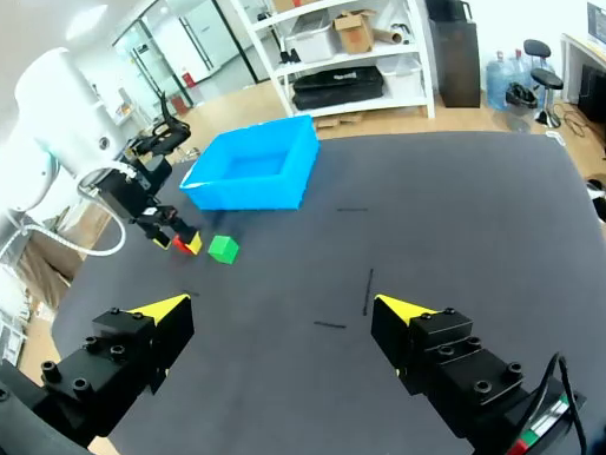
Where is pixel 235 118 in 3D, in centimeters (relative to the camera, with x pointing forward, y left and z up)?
(263.2, 78.1, 126.5)

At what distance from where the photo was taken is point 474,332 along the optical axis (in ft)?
0.636

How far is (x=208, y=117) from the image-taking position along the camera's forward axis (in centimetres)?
310.1

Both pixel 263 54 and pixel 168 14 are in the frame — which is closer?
pixel 263 54

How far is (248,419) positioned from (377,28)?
2042mm

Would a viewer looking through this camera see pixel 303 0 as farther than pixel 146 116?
No

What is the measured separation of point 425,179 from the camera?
13.15 inches

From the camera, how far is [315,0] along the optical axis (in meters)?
1.104

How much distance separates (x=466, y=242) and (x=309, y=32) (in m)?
1.581

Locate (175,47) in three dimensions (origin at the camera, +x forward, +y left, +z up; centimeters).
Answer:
(290.9, 208.2, 294.6)

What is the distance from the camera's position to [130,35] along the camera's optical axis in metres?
2.603

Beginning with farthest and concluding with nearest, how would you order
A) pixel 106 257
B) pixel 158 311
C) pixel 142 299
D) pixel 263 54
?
pixel 263 54 > pixel 106 257 > pixel 142 299 > pixel 158 311

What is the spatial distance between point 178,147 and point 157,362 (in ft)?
8.367

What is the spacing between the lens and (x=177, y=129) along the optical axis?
1904 millimetres

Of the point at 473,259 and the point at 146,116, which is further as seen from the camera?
the point at 146,116

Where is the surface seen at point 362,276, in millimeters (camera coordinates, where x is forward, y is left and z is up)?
(284, -70, -58)

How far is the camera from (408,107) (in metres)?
1.684

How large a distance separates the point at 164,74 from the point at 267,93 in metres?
2.255

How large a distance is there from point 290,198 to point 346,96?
163.3cm

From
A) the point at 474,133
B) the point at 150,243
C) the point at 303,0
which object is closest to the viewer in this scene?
the point at 474,133

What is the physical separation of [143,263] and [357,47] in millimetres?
1600

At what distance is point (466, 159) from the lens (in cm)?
32.5

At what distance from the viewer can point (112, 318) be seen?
0.064 m
